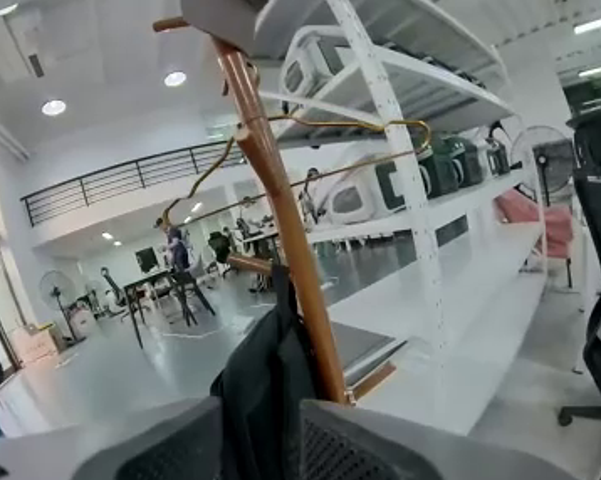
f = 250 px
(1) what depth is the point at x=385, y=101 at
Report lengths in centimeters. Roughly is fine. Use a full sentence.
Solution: The point at x=385, y=101 is at a depth of 55 centimeters.
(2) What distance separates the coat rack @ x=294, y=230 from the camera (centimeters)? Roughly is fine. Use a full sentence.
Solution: The coat rack @ x=294, y=230 is at a depth of 31 centimeters.
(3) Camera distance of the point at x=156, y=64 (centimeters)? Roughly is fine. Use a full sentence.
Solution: The point at x=156, y=64 sits 448 centimeters from the camera.
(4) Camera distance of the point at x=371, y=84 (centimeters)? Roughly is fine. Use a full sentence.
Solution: The point at x=371, y=84 lies at roughly 55 centimeters from the camera.
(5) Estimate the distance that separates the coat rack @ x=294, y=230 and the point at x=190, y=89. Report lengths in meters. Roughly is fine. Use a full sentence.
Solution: The coat rack @ x=294, y=230 and the point at x=190, y=89 sit about 7.14 meters from each other.
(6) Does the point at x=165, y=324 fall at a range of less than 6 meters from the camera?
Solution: yes
